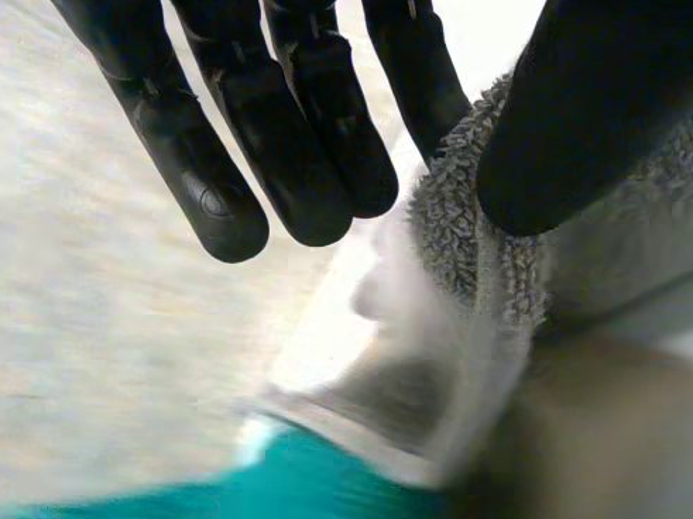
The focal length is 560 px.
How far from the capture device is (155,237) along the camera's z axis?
1.640 ft

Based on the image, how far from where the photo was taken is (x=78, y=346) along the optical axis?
465mm

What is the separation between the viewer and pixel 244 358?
1.689 feet

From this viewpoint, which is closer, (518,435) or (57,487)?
(518,435)

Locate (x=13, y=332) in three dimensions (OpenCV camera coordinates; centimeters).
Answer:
(-26.1, 5.7, 45.0)

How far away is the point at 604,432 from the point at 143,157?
461 millimetres

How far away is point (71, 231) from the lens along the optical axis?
475 mm

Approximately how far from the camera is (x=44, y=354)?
1.495ft

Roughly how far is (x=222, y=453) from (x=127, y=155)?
276 millimetres

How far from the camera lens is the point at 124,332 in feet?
1.58

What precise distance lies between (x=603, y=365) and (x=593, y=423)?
0.02m

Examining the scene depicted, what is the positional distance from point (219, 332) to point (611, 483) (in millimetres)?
414

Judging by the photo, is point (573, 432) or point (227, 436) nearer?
point (573, 432)

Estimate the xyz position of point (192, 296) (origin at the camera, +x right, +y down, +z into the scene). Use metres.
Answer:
(-0.137, 0.033, 0.505)

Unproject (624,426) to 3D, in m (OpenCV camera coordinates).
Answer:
(0.073, 0.044, 0.142)

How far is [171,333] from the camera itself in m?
0.49

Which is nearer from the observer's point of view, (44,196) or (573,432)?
(573,432)

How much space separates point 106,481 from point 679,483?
446 millimetres

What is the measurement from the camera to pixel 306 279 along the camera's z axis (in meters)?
0.55

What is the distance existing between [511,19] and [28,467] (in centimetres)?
56.1

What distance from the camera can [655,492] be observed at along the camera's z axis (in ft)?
0.44
